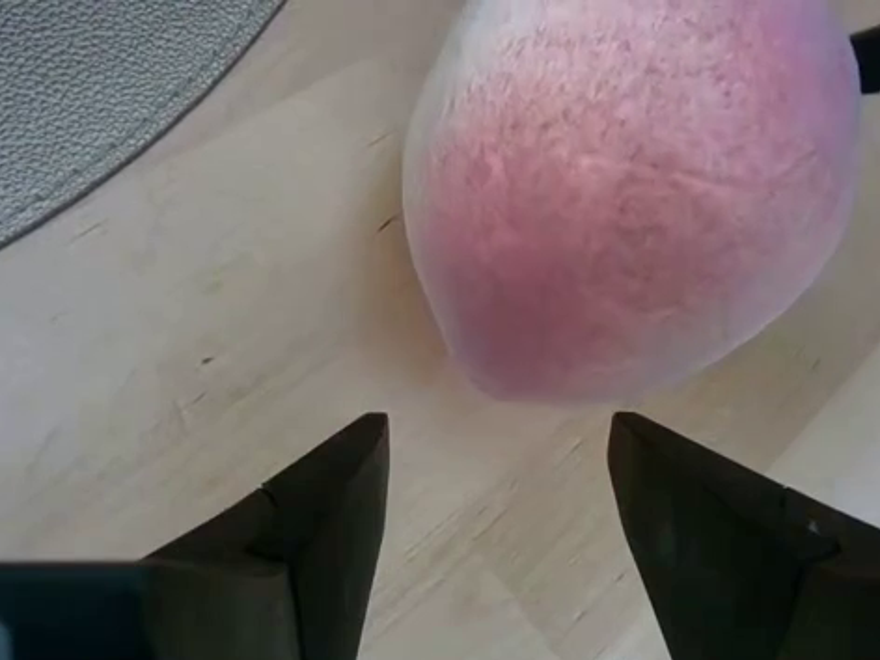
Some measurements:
For the jaws to reach the round grey disc, they need to travel 91 millimeters to the left, 60 millimeters up and 25 millimeters forward.
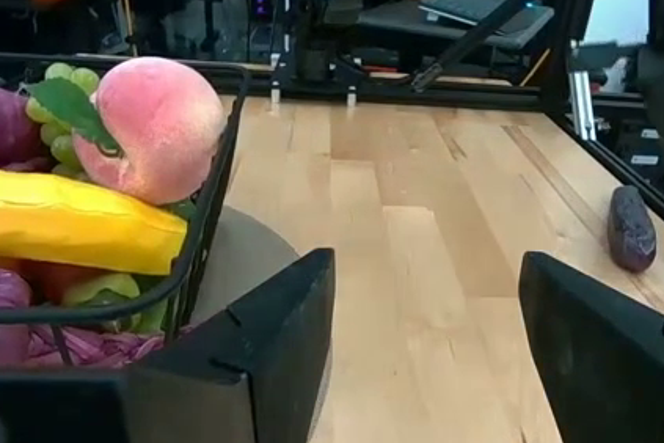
For the jaws to reach the peach, they need to travel 125 millimeters to the left, 5 millimeters up and 157 millimeters forward.
